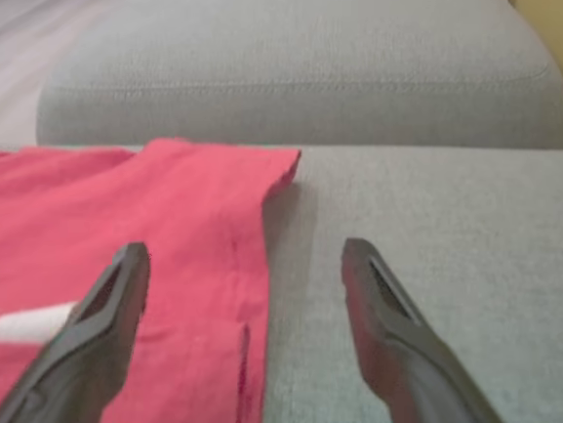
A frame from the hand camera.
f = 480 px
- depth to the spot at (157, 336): 14.2 centimeters
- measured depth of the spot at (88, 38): 54.7 centimeters
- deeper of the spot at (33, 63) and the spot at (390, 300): the spot at (33, 63)
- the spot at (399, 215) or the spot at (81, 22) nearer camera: the spot at (399, 215)
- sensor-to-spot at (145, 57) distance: 48.7 centimeters
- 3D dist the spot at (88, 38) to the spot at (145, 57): 11.4 centimeters
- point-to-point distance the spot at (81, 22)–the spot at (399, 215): 195.5 centimeters
